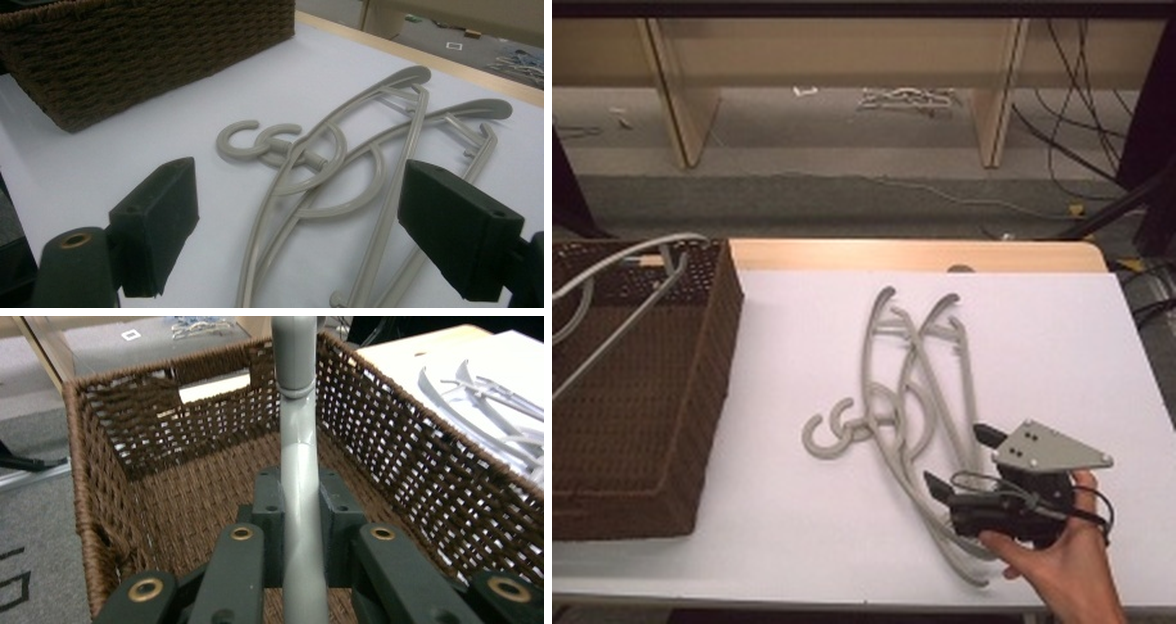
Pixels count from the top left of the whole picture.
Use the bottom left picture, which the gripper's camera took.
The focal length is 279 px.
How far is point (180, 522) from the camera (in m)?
0.27
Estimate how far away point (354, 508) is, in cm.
7.9
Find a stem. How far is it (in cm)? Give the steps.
Pixel: (298, 483)
Endpoints: (281, 470), (317, 469)
Span in the image = √((317 - 281)² + (470 - 469)²) = 36 px
Actual span ≈ 1.3 cm
Distance from the camera = focal length · actual span / span in the image = 279 · 1.3 / 36 = 10.1 cm
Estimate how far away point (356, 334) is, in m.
1.52
